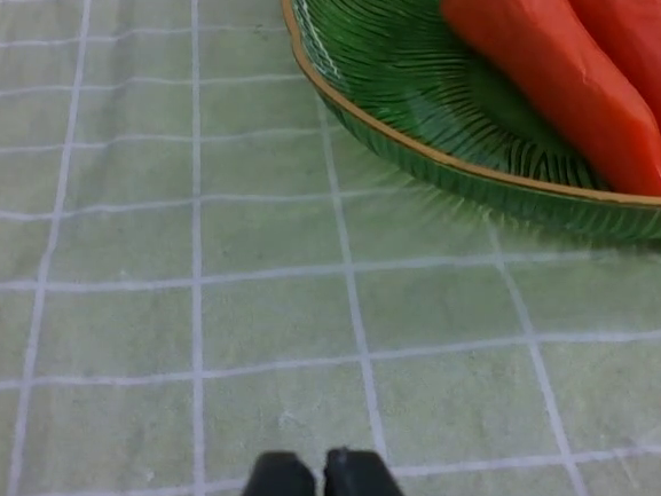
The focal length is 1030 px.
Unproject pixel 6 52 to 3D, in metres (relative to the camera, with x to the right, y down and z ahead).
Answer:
(-0.134, -0.081, 0.427)

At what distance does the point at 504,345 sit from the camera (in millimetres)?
297

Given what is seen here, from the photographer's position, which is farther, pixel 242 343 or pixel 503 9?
pixel 503 9

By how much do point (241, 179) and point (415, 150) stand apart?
7.4cm

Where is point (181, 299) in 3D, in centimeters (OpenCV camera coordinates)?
(-4.5, 1.6, 31.3)

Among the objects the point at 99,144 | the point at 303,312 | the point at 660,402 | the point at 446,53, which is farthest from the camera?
the point at 446,53

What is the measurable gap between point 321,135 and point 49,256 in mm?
110

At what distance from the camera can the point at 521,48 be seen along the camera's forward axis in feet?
1.23

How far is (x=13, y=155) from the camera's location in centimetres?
37.2

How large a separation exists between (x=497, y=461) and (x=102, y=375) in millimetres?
111

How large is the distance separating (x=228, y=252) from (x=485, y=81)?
0.13m

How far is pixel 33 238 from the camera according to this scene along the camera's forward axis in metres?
0.34

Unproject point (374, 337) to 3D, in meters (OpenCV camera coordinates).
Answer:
(0.013, 0.026, 0.301)

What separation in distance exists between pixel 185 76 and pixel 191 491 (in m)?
0.20

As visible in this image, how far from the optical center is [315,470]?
245mm

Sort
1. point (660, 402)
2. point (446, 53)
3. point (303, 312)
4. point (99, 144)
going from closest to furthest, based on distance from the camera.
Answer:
point (660, 402)
point (303, 312)
point (99, 144)
point (446, 53)

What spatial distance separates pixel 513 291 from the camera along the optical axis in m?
0.31

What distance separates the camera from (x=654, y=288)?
312 mm

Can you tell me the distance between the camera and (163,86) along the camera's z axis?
406mm

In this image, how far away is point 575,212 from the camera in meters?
0.30

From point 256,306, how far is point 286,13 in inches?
4.60

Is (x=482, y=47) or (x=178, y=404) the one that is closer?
(x=178, y=404)

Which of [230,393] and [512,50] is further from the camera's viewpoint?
[512,50]
